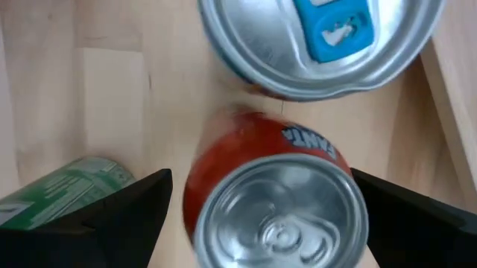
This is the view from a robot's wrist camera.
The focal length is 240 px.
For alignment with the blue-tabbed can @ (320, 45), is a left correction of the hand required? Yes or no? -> No.
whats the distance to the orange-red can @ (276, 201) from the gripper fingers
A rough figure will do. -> 4cm.
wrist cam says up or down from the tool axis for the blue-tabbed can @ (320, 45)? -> Up.
